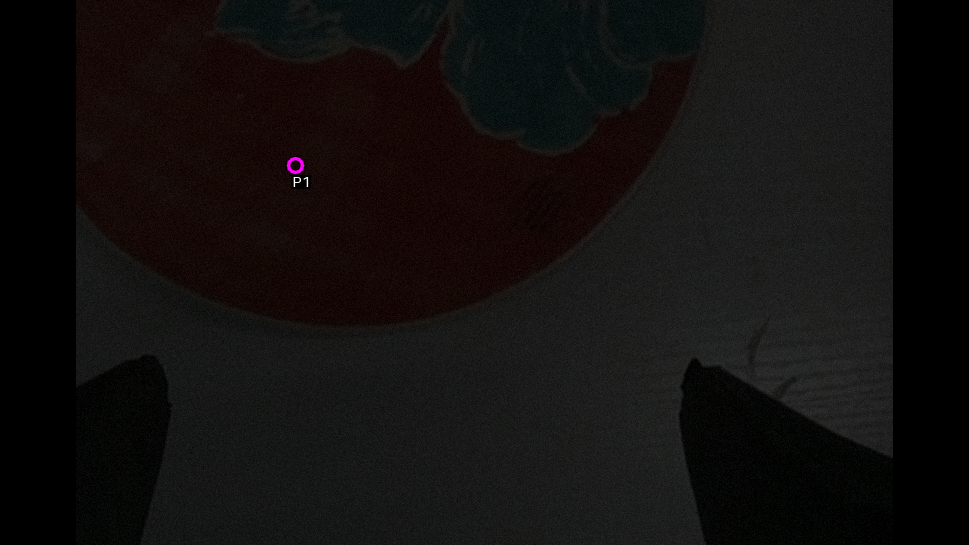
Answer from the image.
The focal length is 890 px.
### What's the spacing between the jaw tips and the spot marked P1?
Approx. 14.3 centimetres.

